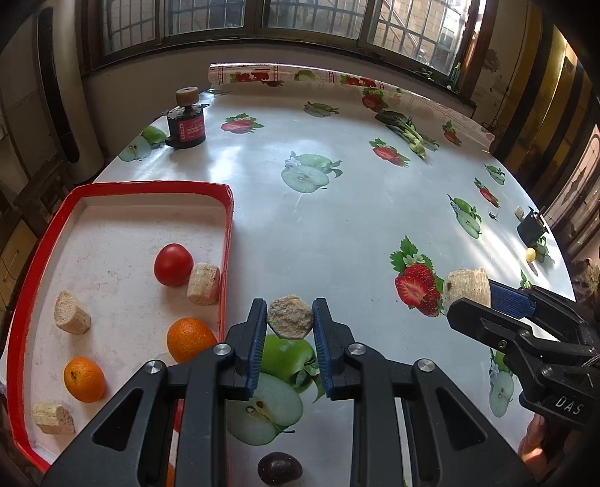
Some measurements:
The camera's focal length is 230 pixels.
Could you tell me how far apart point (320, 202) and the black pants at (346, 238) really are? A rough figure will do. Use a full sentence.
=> I can't see the black pants here.
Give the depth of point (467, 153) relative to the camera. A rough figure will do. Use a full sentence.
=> The range from the camera to point (467, 153) is 482 millimetres.
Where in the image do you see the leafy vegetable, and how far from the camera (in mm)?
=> (407, 131), 417 millimetres
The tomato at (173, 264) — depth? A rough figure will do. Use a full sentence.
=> The photo places the tomato at (173, 264) at a depth of 162 millimetres.
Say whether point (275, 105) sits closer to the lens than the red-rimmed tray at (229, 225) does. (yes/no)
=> no
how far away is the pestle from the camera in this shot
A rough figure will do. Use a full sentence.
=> No pestle in view, so I can't say.
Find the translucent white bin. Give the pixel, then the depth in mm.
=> There isn't a translucent white bin in this view.
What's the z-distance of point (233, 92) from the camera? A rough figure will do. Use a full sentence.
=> Looking through the camera, point (233, 92) is about 452 millimetres away.
